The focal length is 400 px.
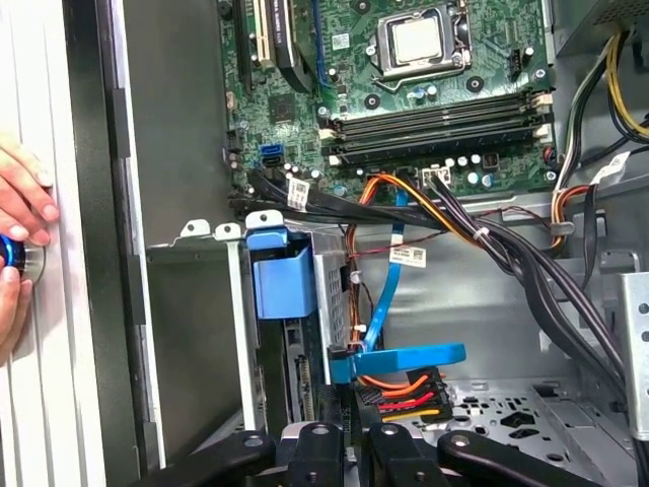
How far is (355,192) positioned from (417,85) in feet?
0.30

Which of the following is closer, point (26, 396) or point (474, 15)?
point (474, 15)

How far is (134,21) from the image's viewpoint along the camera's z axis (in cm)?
21.6

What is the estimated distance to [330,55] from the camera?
1.037ft

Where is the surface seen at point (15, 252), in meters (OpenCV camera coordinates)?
(-0.293, 0.003, 0.379)

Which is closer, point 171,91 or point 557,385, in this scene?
point 171,91

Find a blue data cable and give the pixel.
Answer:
(385, 305)

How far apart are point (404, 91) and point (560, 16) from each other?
0.12 meters

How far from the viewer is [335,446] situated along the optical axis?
0.340 feet

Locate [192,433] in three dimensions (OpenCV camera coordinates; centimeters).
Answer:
(-7.7, 10.9, 23.5)

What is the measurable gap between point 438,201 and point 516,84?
0.11 m

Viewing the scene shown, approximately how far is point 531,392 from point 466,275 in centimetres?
9.7

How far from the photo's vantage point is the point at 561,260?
24.1 centimetres

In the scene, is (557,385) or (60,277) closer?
(557,385)

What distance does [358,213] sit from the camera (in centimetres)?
24.8

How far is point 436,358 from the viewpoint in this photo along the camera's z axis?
17.5cm

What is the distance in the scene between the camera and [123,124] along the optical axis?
0.18m

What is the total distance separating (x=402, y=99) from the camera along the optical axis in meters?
0.30
